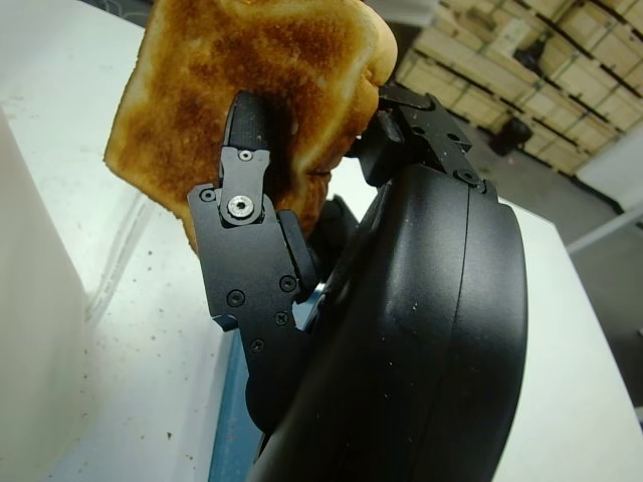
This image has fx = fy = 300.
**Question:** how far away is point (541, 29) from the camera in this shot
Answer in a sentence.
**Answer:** Its depth is about 2.0 m.

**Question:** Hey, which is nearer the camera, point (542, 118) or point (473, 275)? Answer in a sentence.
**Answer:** Point (473, 275) sits closer.

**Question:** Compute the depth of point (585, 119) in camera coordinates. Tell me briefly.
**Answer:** Approximately 2.3 m.

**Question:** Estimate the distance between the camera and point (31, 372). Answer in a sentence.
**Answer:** It's 0.1 m away.

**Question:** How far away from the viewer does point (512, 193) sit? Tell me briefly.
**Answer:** 2.1 m from the camera.

